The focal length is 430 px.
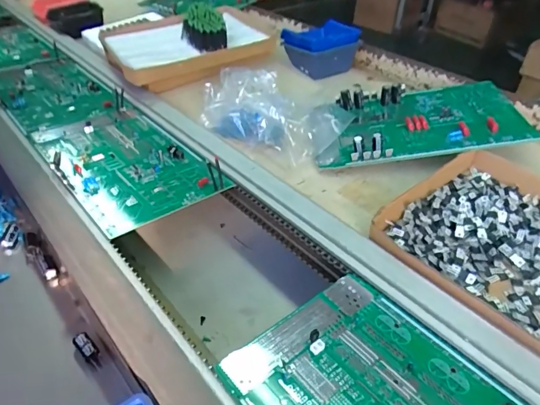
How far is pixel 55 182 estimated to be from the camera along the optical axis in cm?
58.8

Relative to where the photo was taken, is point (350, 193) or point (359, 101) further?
point (359, 101)

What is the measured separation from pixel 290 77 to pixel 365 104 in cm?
23.2

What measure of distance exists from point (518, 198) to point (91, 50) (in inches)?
37.74

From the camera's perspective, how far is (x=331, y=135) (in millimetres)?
671

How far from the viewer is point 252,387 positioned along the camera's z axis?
0.363 meters

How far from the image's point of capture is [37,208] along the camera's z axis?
0.533m

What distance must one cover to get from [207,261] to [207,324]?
11.5cm

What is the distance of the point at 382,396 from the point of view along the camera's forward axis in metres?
0.356

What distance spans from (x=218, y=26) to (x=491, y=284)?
71.1 centimetres

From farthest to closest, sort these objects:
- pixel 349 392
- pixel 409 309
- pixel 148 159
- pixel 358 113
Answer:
pixel 358 113 > pixel 148 159 > pixel 409 309 > pixel 349 392

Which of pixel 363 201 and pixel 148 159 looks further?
pixel 148 159

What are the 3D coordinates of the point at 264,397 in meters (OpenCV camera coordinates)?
(-0.004, 0.162, 0.356)

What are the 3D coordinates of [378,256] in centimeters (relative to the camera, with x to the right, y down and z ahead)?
(12.0, 6.1, 47.6)

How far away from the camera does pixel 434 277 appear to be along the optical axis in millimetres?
451

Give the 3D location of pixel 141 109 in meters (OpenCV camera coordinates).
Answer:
(-0.238, -0.171, 0.790)

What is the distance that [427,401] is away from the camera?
1.166ft

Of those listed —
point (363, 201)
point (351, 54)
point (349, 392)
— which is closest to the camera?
point (349, 392)

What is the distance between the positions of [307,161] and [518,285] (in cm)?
31.6

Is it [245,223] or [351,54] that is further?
[351,54]

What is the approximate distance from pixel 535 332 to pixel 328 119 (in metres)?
0.425

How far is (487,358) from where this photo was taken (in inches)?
15.22

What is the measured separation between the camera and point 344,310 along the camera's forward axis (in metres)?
0.435
